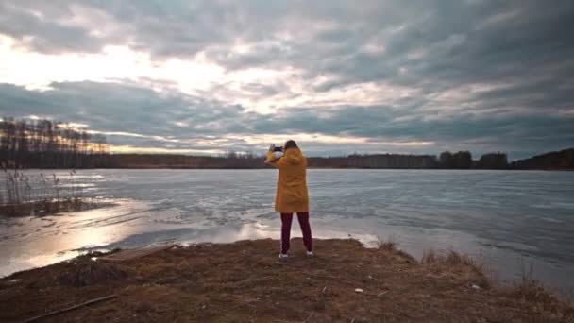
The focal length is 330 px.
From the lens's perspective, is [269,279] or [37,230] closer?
[269,279]

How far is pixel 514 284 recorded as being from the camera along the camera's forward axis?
4.52 metres

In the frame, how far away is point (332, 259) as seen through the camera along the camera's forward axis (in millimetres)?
5305

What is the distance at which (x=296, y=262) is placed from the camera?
5.04m

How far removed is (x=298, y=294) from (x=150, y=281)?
1922 mm

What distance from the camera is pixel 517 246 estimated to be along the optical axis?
7.20 metres

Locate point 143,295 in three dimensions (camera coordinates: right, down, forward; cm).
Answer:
(-159, 148, 368)

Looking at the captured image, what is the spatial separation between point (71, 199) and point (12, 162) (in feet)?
8.55

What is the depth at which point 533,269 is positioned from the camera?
558cm

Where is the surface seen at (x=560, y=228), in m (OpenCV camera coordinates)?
(7.46, 1.82, 9.05)

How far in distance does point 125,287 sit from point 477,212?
11.9 meters

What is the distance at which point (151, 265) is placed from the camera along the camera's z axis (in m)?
4.93

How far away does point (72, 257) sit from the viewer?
19.7 feet

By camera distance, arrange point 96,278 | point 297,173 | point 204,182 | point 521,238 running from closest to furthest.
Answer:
point 96,278
point 297,173
point 521,238
point 204,182

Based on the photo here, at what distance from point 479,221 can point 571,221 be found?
2.68 metres

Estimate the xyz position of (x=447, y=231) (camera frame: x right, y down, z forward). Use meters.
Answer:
(4.22, 1.84, 8.69)

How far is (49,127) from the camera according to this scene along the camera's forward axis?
204 ft

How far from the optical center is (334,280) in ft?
14.0

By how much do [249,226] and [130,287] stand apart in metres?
5.29

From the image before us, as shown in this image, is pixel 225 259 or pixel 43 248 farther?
pixel 43 248

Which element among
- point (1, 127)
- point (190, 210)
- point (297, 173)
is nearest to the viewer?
point (297, 173)

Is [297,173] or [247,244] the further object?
[247,244]

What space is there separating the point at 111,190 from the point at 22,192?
4.15 meters
